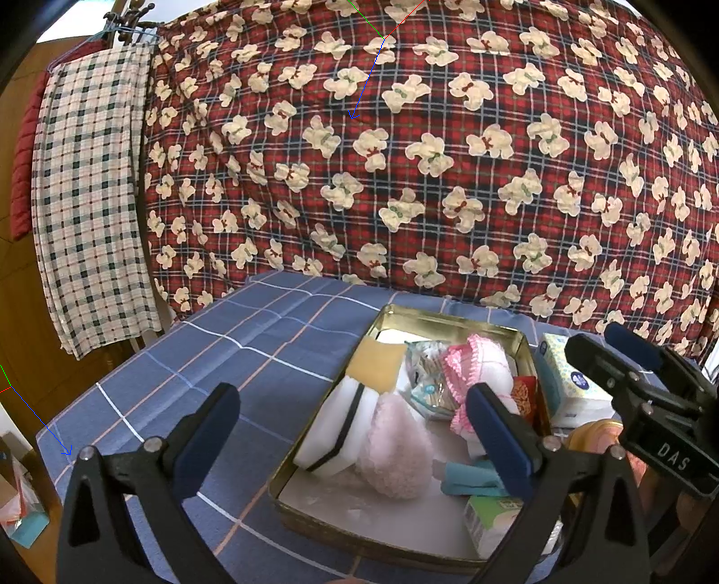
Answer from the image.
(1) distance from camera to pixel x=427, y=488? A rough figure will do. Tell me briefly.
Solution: 17 centimeters, roughly.
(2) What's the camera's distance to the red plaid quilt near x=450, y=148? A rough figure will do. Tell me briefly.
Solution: 35 centimeters from the camera.
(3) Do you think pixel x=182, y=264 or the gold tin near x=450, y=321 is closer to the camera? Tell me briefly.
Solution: Should be the gold tin near x=450, y=321.
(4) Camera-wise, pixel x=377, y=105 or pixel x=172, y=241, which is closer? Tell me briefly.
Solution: Should be pixel x=377, y=105.
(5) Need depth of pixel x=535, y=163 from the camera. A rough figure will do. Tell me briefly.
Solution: Looks like 31 centimeters.
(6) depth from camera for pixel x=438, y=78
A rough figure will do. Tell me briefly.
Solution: Estimated at 31 centimeters.
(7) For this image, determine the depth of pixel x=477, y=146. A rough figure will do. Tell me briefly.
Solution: 34 centimeters, roughly.
